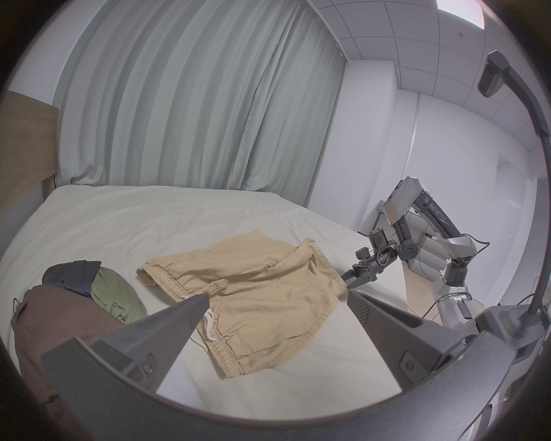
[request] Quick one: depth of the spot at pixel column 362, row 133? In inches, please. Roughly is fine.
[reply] 68 in
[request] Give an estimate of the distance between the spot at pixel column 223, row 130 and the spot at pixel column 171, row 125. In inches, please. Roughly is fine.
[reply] 16 in
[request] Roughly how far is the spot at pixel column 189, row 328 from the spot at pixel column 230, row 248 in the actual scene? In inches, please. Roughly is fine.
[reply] 16 in
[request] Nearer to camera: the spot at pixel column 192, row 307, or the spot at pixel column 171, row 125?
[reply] the spot at pixel column 192, row 307
